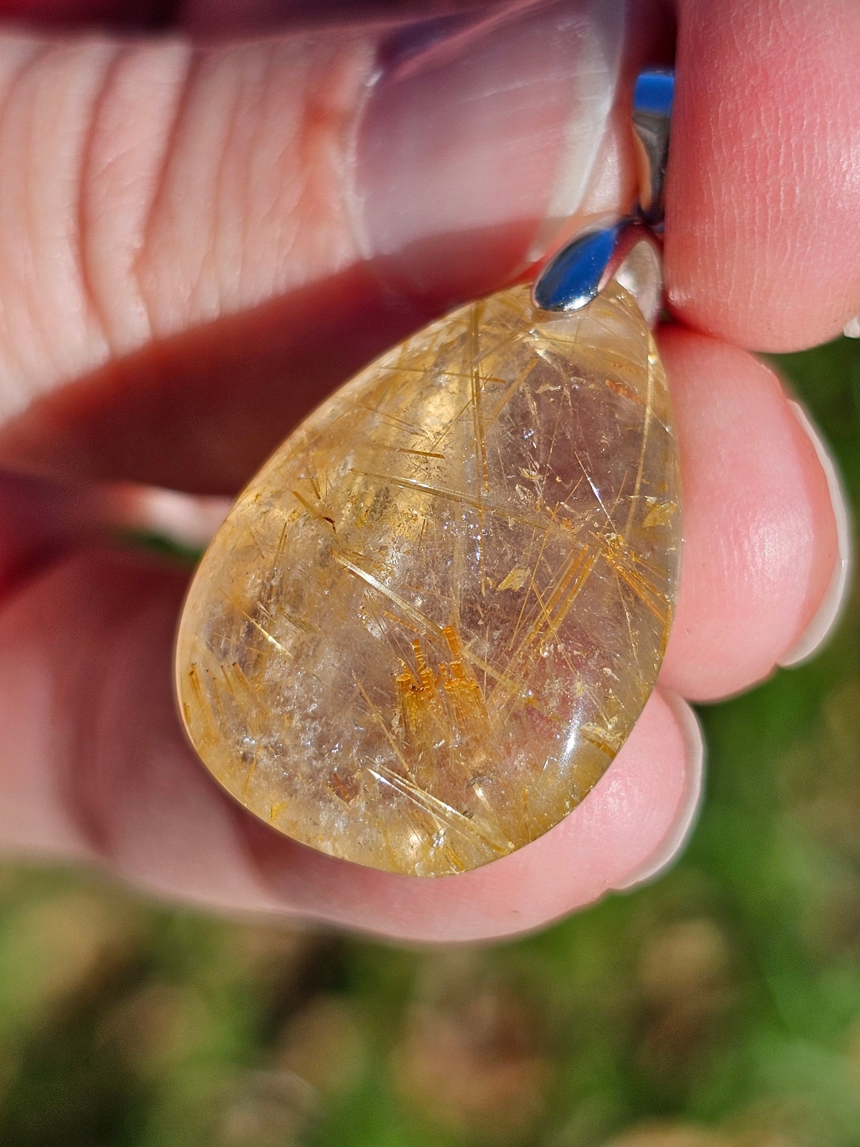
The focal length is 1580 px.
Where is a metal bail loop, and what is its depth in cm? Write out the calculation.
Location: (624, 234)
Edge pixels: (576, 310), (672, 74)
Apparent span = sqrt((672 - 576)**2 + (310 - 74)**2) = 255 px
True span ~ 1.3 cm
Distance = focal length * true span / apparent span = 1580 * 1.3 / 255 = 8.1 cm
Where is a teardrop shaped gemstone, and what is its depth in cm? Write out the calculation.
Location: (443, 591)
Edge pixels: (291, 834), (626, 297)
Apparent span = sqrt((626 - 291)**2 + (834 - 297)**2) = 633 px
True span ~ 2.9 cm
Distance = focal length * true span / apparent span = 1580 * 2.9 / 633 = 7.2 cm
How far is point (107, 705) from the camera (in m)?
0.10
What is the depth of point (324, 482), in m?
0.07
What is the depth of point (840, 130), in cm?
7.4
